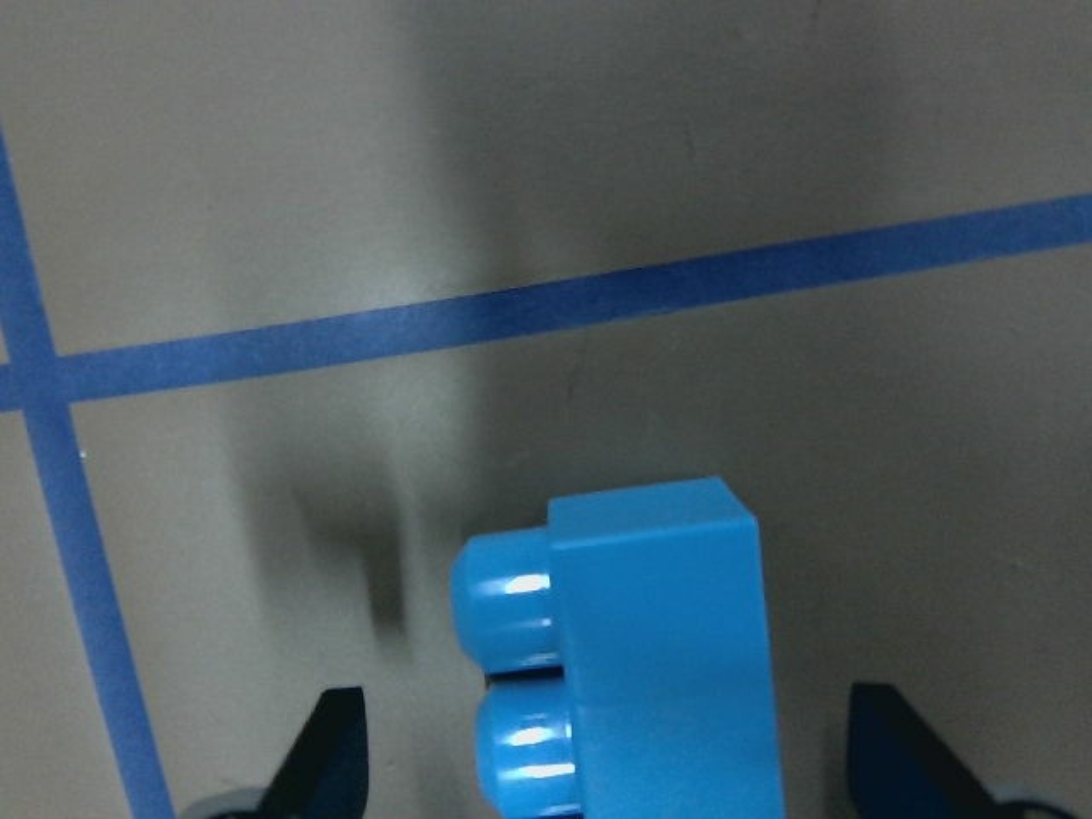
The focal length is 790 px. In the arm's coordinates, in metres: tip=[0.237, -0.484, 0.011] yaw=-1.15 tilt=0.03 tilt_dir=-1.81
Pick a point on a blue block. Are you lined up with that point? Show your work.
Blue block: at (635, 598)
Spot straight below the gripper: (611, 696)
Gap right in the picture ≈ 0.003 m
Gap up in the picture ≈ 0.027 m
Picture right, in the arm's axes = (cos(yaw), sin(yaw)) = (cos(-1.15), sin(-1.15)) = (0.408, -0.913)
Picture up, in the arm's axes = (-sin(yaw), cos(yaw)) = (0.913, 0.408)
Move = gap right · picture right + gap up · picture up = 0.003 · (0.408, -0.913) + 0.027 · (0.913, 0.408) = (0.026, 0.008) m
Target = tip + move = (0.237, -0.484) + (0.026, 0.008) = (0.263, -0.476) m
Length of the move = √(0.026² + 0.008²) = 0.027 m
Lined up (within 0.02 m)? 0.027 ≥ 0.02, so no
